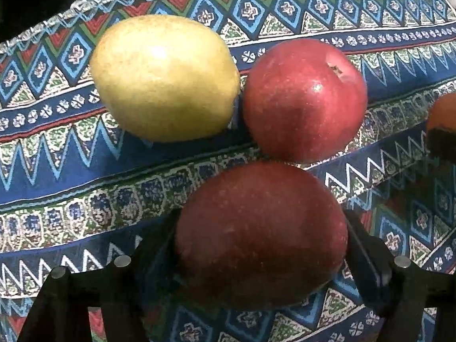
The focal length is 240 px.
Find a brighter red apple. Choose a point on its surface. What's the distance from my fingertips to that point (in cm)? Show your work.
Where the fingertips would meet: at (260, 210), depth ~ 13.1 cm
Brighter red apple: at (305, 99), depth ~ 10.6 cm
Forward = object depth - fingertip depth = 10.6 - 13.1 = -2.5 cm
Right of the fingertips ~ 2.0 cm
Down from the fingertips ~ -5.6 cm
Total distance = sqrt(forward**2 + right**2 + down**2) = sqrt((-2.5)**2 + 2.0**2 + (-5.6)**2) = 6.5 cm
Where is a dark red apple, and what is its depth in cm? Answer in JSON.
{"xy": [262, 233], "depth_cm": 7.8}
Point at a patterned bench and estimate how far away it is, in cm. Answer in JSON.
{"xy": [401, 71], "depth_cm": 20.2}
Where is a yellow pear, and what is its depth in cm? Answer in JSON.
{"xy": [163, 78], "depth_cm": 9.5}
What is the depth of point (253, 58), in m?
0.175
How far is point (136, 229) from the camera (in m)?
0.122
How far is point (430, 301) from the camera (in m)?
0.056
